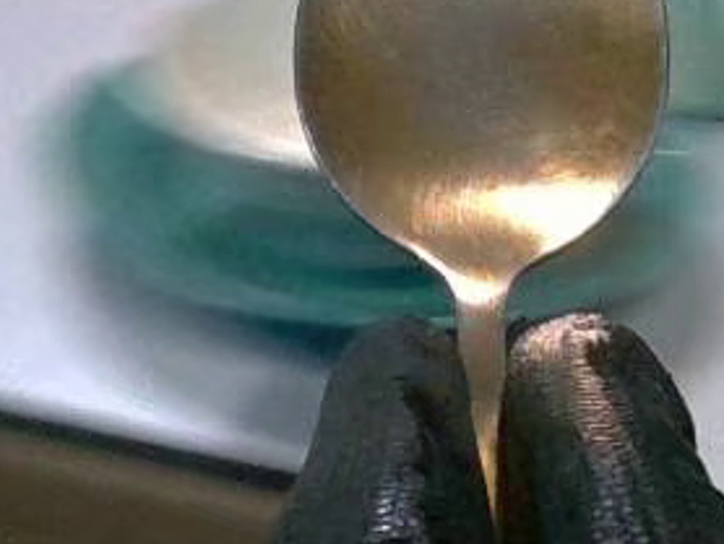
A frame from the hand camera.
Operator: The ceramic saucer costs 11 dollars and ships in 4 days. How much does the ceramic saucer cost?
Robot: 11 dollars
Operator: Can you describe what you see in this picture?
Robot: Two dark, ridged gripper fingers hold a shiny metal spoon upright in front of a blurry green and cream round object on a white surface.
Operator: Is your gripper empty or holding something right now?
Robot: It is holding a spoon by its handle.
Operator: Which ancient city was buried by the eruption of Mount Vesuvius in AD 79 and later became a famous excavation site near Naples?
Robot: Pompeii was buried by that eruption.
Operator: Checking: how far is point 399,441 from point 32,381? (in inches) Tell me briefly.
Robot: About 9.7 inches apart.
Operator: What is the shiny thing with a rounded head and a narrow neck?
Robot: A metal spoon
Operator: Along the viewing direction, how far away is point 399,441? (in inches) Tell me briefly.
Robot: Estimated at 2.7 inches.
